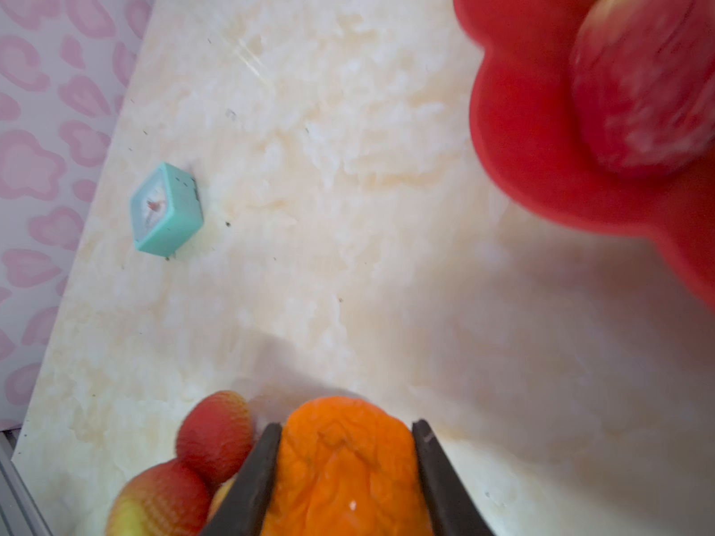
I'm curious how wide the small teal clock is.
About 7.7 cm.

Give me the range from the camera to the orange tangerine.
About 7.2 cm.

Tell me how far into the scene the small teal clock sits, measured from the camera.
About 26.0 cm.

